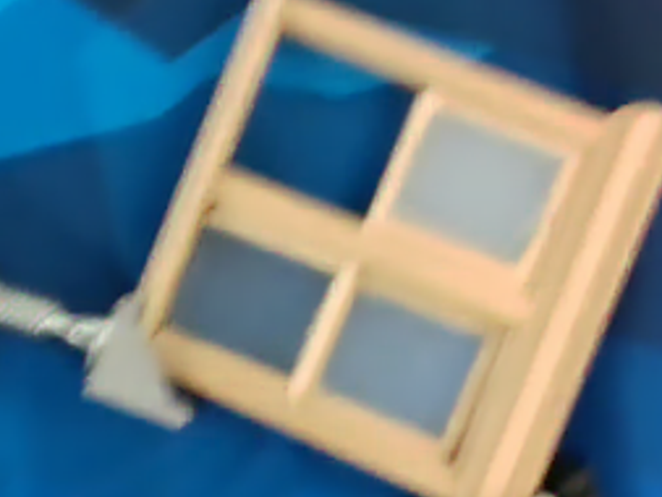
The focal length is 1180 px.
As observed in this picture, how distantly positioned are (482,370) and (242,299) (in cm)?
8.8

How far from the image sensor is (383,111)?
0.42 metres

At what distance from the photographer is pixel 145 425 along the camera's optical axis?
0.42 meters

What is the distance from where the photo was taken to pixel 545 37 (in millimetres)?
426

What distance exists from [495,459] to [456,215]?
8.5 cm

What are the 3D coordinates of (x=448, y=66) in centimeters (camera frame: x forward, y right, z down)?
(41.2, 4.0, -6.2)

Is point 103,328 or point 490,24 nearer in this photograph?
point 103,328

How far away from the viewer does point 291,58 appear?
419mm

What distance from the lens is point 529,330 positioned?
0.41 metres

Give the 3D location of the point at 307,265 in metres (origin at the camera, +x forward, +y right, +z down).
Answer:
(0.414, -0.008, 0.006)

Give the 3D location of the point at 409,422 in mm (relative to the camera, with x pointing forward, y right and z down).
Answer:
(420, 28, 62)

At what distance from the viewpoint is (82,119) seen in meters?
0.41

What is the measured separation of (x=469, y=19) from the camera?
0.42 m

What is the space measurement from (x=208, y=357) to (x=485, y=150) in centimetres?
12.0

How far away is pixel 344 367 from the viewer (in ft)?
1.37

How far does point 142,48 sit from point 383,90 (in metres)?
0.09

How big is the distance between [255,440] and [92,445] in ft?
0.19

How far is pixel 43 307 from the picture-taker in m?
0.39

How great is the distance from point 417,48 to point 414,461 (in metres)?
0.14
